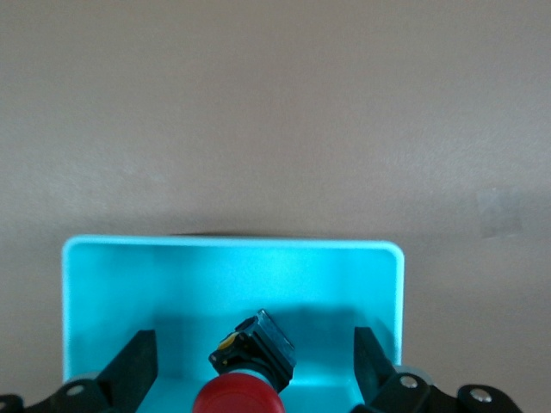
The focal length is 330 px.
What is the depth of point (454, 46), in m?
0.195
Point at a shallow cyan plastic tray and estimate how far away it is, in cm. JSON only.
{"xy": [87, 285], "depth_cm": 14.9}
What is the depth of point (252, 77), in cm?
20.2
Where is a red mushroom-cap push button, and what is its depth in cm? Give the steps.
Pixel: (238, 401)
Edge pixels: (200, 392), (275, 392)
Size in pixels = 275 - 200 = 75 px
Physical size ≈ 3.1 cm
Distance from the camera = focal length * physical size / size in pixels = 330 * 3.1 / 75 = 13.6 cm
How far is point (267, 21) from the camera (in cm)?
20.0
